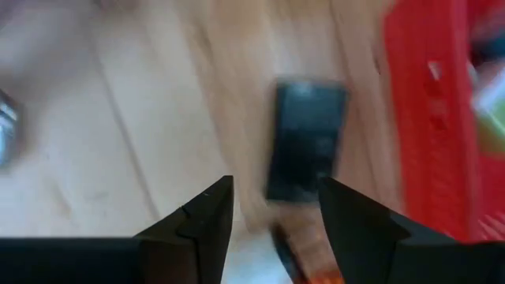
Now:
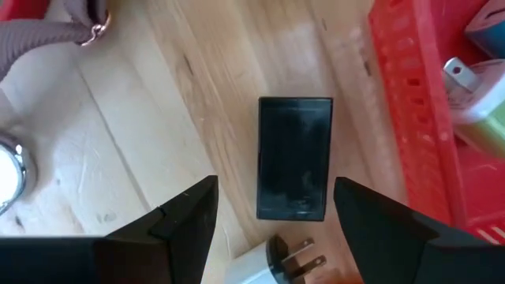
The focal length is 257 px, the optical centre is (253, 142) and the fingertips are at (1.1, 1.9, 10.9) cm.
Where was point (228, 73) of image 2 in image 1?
[245, 53]
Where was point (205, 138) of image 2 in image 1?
[214, 115]
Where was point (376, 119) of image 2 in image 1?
[382, 117]
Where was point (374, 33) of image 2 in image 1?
[387, 32]
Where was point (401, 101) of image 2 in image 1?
[410, 99]
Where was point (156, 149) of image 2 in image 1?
[162, 123]
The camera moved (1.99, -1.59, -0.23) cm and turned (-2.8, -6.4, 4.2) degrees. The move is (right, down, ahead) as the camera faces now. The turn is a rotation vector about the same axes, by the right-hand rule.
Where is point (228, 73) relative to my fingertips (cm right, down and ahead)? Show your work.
Match in image 1: (245, 53)
Lens distortion: small
With the camera's turn undone = (245, 53) rotated by (2.8, 6.4, -4.2) degrees = (267, 38)
Parallax in x = 267 - 228 = 39 px
Pixels from centre = 267 - 253 = 14 px
Depth = (focal length * move right - pixels from centre * move ahead) / parallax = (257 * 1.99 - 14 * (-0.23)) / 39 = (511.43 - (-3.22)) / 39 = 514.65 / 39 = 13.2 cm
Right of the camera = (x - centre x) * depth / focal length = (228 - 253) * 13.2 / 257 = -1.3 cm
Down from the camera = (y - centre y) * depth / focal length = (73 - 142) * 13.2 / 257 = -3.5 cm
From the fingertips = (right, down, depth) - fingertips = (-1.3, -3.5, 13.2) - (1.1, 1.9, 10.9) = (-2.4, -5.4, 2.3) cm
Would closing now pinch that exact spot? no
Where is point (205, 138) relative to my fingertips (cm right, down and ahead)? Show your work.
Match in image 1: (214, 115)
Lens distortion: small
With the camera's turn undone = (214, 115) rotated by (2.8, 6.4, -4.2) degrees = (241, 104)
Parallax in x = 241 - 205 = 36 px
Pixels from centre = 241 - 253 = -12 px
Depth = (focal length * move right - pixels from centre * move ahead) / parallax = (257 * 1.99 - (-12) * (-0.23)) / 36 = (511.43 - 2.76) / 36 = 508.67 / 36 = 14.1 cm
Right of the camera = (x - centre x) * depth / focal length = (205 - 253) * 14.1 / 257 = -2.6 cm
Down from the camera = (y - centre y) * depth / focal length = (138 - 142) * 14.1 / 257 = -0.2 cm
From the fingertips = (right, down, depth) - fingertips = (-2.6, -0.2, 14.1) - (1.1, 1.9, 10.9) = (-3.7, -2.1, 3.2) cm
Would closing now pinch that exact spot? no
